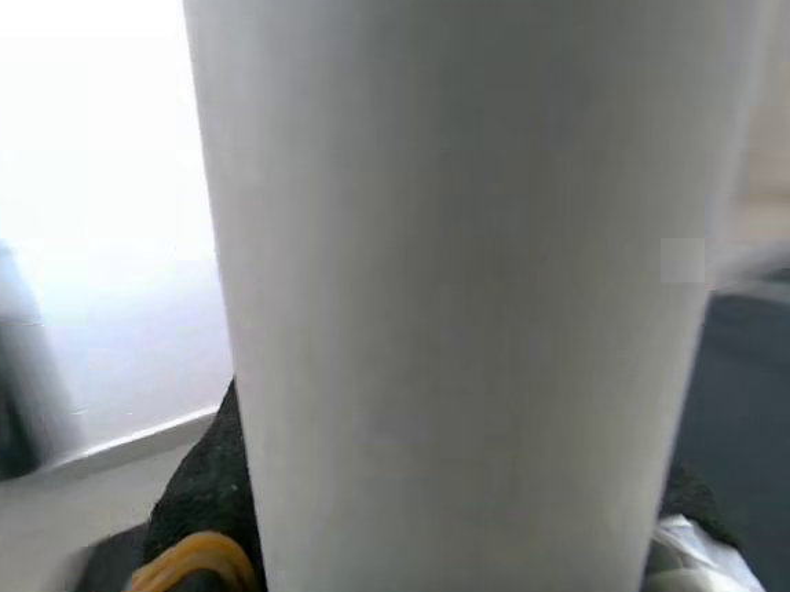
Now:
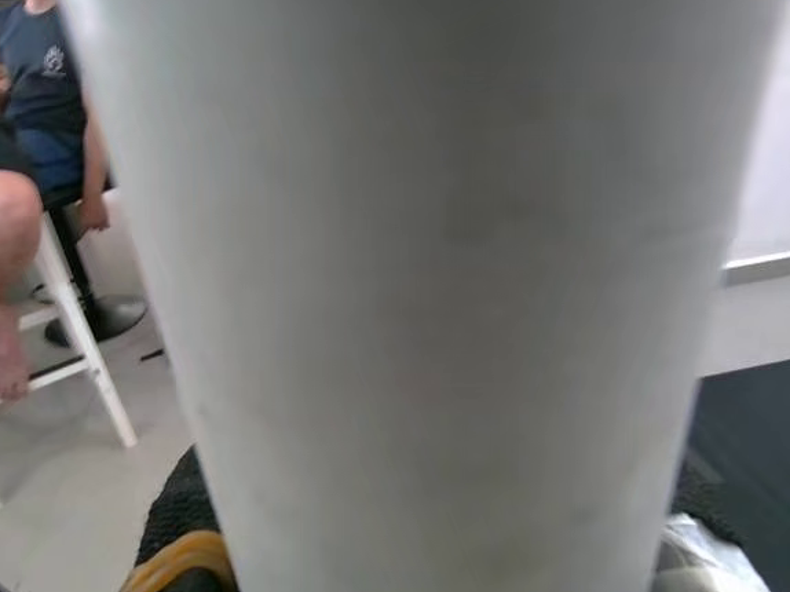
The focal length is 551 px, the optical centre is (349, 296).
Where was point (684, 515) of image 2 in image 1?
on the gripper
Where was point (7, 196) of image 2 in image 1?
out of view
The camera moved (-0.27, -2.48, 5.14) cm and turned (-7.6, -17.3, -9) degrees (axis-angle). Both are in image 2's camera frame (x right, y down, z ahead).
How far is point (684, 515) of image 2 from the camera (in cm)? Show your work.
In image 1: it moves with the camera, so can't triangulate
Estimated depth: about 6.2 cm
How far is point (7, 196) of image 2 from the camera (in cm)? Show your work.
In image 1: out of view, so can't triangulate
Estimated depth: about 91.8 cm
